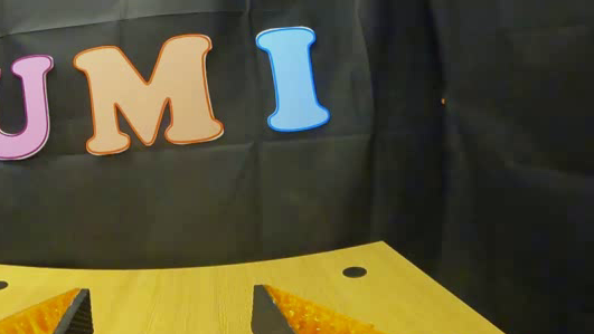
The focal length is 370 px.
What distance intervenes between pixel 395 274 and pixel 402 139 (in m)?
0.482

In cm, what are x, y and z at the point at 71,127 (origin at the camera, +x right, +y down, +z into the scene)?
(-62.5, -13.0, 88.8)

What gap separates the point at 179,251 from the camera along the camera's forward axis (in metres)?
1.016

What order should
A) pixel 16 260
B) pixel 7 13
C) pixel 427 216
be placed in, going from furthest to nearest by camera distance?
pixel 427 216, pixel 16 260, pixel 7 13

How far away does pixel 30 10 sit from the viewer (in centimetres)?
80.7

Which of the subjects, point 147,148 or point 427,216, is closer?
point 147,148

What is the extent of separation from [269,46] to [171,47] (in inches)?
11.04

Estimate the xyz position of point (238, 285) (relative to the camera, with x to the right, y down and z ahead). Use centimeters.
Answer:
(-13.1, 34.1, 89.1)

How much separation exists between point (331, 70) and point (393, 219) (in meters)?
0.562

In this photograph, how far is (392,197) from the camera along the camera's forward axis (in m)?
1.175

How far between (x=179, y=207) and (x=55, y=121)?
464 millimetres

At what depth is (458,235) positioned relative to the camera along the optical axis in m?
1.200

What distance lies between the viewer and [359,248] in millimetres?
1120

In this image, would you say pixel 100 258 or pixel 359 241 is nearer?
pixel 100 258

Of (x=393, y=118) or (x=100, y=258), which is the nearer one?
(x=100, y=258)

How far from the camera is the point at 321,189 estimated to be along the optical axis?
3.623ft

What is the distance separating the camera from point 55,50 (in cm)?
84.7

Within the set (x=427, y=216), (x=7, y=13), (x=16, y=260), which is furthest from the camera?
(x=427, y=216)

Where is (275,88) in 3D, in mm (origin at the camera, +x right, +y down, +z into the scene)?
(-53, -252, 1036)

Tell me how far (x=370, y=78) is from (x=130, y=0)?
771mm

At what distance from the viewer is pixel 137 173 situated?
37.62 inches

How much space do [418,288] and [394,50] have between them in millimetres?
797

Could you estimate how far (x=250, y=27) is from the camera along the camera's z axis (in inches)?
39.38
